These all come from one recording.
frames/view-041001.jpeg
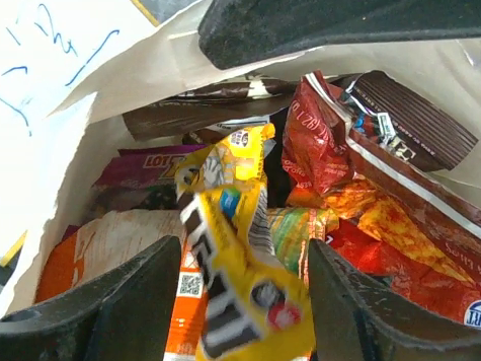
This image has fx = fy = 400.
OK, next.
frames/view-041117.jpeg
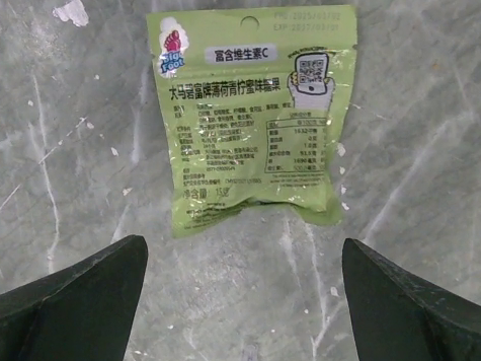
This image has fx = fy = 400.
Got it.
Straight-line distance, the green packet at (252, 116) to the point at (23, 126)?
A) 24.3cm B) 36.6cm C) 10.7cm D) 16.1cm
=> C
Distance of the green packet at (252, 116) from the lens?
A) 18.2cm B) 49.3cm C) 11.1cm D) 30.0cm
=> A
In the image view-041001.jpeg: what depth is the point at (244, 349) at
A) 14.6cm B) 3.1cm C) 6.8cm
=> A
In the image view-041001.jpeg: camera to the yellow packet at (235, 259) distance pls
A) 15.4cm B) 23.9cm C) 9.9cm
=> A
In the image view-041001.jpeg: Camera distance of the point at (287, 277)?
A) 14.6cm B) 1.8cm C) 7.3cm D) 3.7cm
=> A
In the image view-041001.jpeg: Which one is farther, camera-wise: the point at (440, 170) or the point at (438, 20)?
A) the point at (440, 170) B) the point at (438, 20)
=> A
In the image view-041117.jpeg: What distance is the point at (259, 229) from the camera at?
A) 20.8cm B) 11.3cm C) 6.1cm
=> A
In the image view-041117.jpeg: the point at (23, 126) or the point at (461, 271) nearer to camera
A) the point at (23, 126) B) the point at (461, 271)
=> A
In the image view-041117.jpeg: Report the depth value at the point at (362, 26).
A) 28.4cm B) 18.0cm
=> B
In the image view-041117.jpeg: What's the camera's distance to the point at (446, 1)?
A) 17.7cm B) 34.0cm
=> A
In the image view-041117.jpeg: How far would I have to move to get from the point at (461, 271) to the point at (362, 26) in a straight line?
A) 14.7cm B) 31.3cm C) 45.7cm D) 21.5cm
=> A
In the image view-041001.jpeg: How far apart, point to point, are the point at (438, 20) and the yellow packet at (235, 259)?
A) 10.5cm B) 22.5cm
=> A
